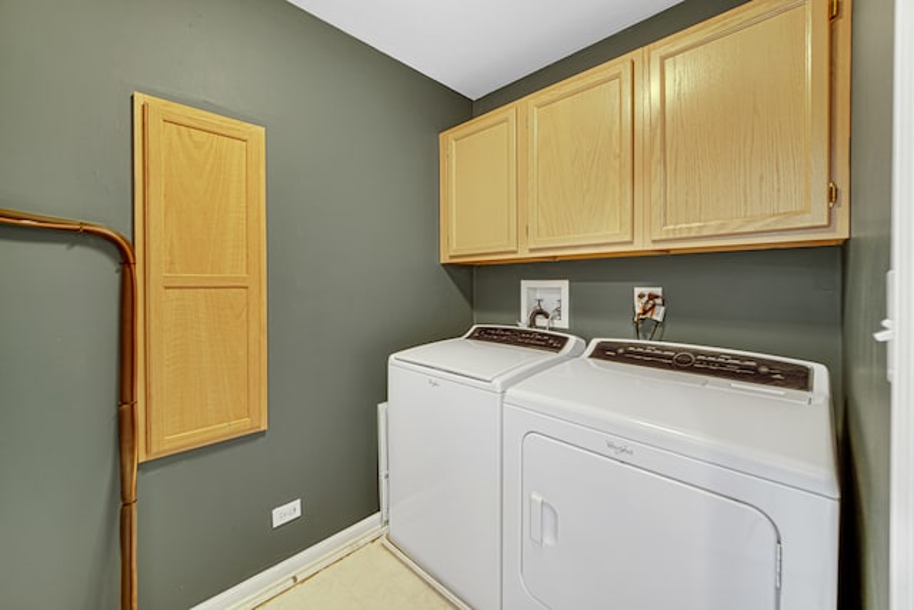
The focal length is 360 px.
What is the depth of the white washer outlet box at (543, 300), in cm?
210.9
